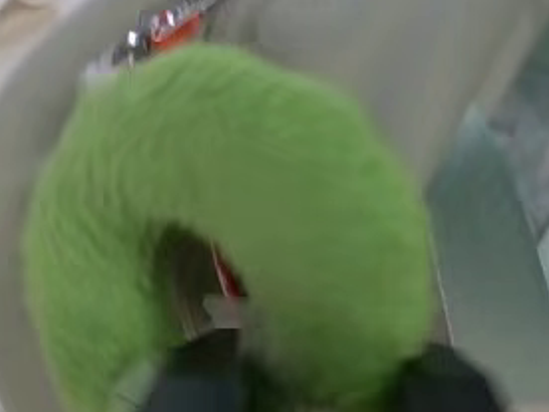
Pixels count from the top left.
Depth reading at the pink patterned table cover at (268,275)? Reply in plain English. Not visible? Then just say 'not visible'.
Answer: not visible
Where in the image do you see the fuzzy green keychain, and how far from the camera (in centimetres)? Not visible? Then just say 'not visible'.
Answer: (251,207), 8.2 centimeters
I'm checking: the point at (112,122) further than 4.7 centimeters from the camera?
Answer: Yes.
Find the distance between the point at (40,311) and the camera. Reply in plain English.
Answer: About 9.2 centimeters.
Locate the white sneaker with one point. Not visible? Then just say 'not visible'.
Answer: not visible
